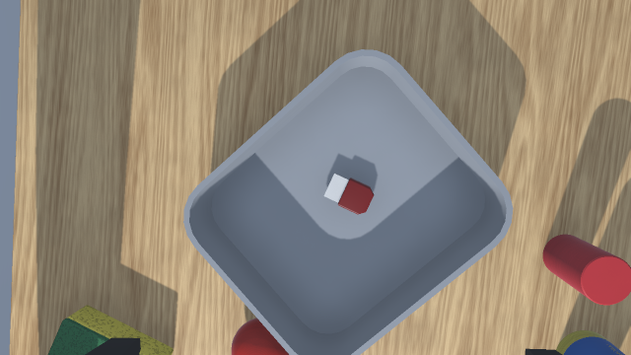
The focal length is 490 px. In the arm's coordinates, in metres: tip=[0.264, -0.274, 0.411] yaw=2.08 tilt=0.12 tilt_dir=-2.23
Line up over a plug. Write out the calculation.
Plug: at (349, 193)
Going straight down, the gripper lands at: (347, 195)
Error right in the picture ≈ 0.001 m
Error up in the picture ≈ 0.002 m
Picture right, in the arm's axes = (cos(yaw), sin(yaw)) = (cos(2.08), sin(2.08)) = (-0.487, 0.873)
Picture up, in the arm's axes = (-sin(yaw), cos(yaw)) = (-0.873, -0.487)
Move = error right × picture right + error up × picture up = 0.001 × (-0.487, 0.873) + 0.002 × (-0.873, -0.487) = (-0.002, 0.000) m
Target = tip + move = (0.264, -0.274) + (-0.002, 0.000) = (0.262, -0.274) m
Distance to move = √((-0.002)² + 0.000²) = 0.002 m
Lined up to begin with (within 0.02 m)? 0.002 < 0.02, so yes
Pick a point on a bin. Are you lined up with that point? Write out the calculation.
Bin: at (327, 248)
Going straight down, the gripper lands at: (347, 195)
Error right in the picture ≈ -0.019 m
Error up in the picture ≈ -0.052 m
Picture right, in the arm's axes = (cos(yaw), sin(yaw)) = (cos(2.08), sin(2.08)) = (-0.487, 0.873)
Picture up, in the arm's axes = (-sin(yaw), cos(yaw)) = (-0.873, -0.487)
Move = error right × picture right + error up × picture up = -0.019 × (-0.487, 0.873) + (-0.052) × (-0.873, -0.487) = (0.055, 0.009) m
Target = tip + move = (0.264, -0.274) + (0.055, 0.009) = (0.319, -0.265) m
Distance to move = √(0.055² + 0.009²) = 0.056 m
Lined up (within 0.02 m)? 0.056 ≥ 0.02, so no
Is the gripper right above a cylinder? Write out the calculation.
Cylinder: at (589, 269)
Going straight down, the gripper lands at: (347, 195)
Error right in the picture ≈ 0.186 m
Error up in the picture ≈ -0.044 m
Picture right, in the arm's axes = (cos(yaw), sin(yaw)) = (cos(2.08), sin(2.08)) = (-0.487, 0.873)
Picture up, in the arm's axes = (-sin(yaw), cos(yaw)) = (-0.873, -0.487)
Move = error right × picture right + error up × picture up = 0.186 × (-0.487, 0.873) + (-0.044) × (-0.873, -0.487) = (-0.052, 0.184) m
Target = tip + move = (0.264, -0.274) + (-0.052, 0.184) = (0.212, -0.090) m
Distance to move = √((-0.052)² + 0.184²) = 0.191 m
Lined up (within 0.02 m)? 0.191 ≥ 0.02, so no
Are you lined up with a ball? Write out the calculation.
Ball: at (255, 340)
Going straight down, the gripper lands at: (347, 195)
Error right in the picture ≈ -0.078 m
Error up in the picture ≈ -0.126 m
Picture right, in the arm's axes = (cos(yaw), sin(yaw)) = (cos(2.08), sin(2.08)) = (-0.487, 0.873)
Picture up, in the arm's axes = (-sin(yaw), cos(yaw)) = (-0.873, -0.487)
Move = error right × picture right + error up × picture up = -0.078 × (-0.487, 0.873) + (-0.126) × (-0.873, -0.487) = (0.148, -0.007) m
Target = tip + move = (0.264, -0.274) + (0.148, -0.007) = (0.412, -0.281) m
Distance to move = √(0.148² + (-0.007)²) = 0.148 m
Lined up (within 0.02 m)? 0.148 ≥ 0.02, so no
